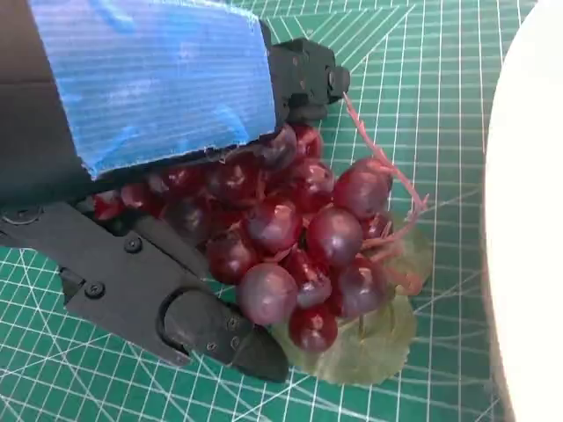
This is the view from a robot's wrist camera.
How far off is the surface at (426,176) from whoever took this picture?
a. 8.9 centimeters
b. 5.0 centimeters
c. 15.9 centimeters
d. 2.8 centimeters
c.
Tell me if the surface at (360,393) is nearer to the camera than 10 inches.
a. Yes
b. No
a.
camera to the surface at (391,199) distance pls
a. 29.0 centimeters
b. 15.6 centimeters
b.
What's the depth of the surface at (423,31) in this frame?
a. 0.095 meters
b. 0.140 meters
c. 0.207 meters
c.
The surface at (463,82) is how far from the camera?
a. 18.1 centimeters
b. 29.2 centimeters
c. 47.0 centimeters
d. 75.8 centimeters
a.
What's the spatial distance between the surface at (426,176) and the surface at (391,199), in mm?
20 millimeters
